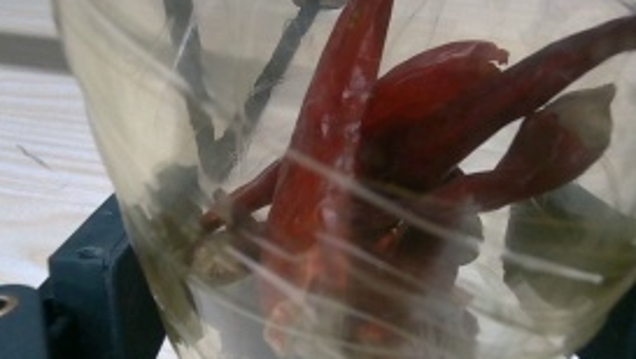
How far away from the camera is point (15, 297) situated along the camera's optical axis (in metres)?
0.065

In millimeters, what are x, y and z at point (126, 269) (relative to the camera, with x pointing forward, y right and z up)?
(74, -28, -13)

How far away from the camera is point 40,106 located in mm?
291

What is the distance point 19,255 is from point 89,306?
0.561 feet

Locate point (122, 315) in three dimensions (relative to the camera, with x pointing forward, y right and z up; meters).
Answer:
(0.072, -0.028, -0.019)

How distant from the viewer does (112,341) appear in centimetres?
7.1

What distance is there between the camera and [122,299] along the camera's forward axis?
7.2cm

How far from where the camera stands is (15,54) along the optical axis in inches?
13.21

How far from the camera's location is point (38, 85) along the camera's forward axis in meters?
0.308

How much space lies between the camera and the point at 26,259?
8.27 inches

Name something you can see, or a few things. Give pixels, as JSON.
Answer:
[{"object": "jar", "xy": [376, 176]}]

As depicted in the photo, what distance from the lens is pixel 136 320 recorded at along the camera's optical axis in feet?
0.252
